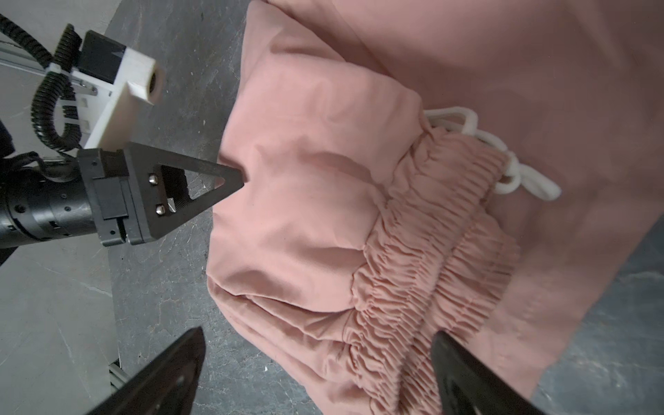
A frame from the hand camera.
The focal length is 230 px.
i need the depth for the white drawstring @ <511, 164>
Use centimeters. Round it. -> ~12 cm
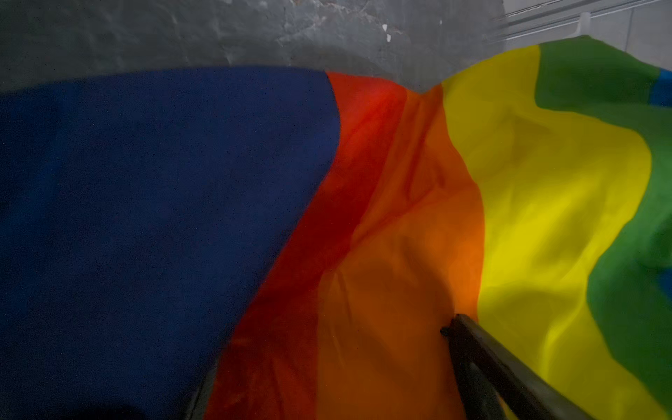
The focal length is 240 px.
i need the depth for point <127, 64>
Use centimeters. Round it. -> ~7 cm
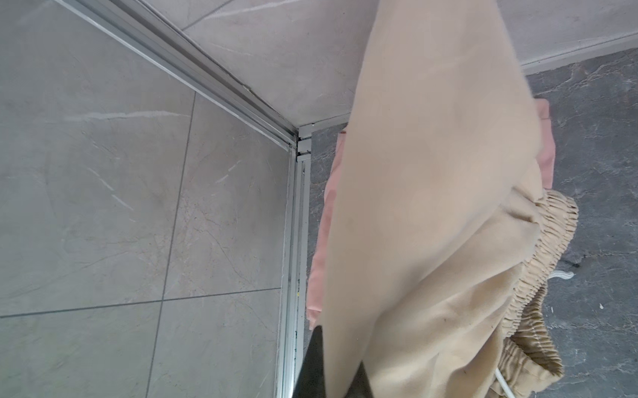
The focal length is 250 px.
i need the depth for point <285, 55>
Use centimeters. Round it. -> ~35 cm
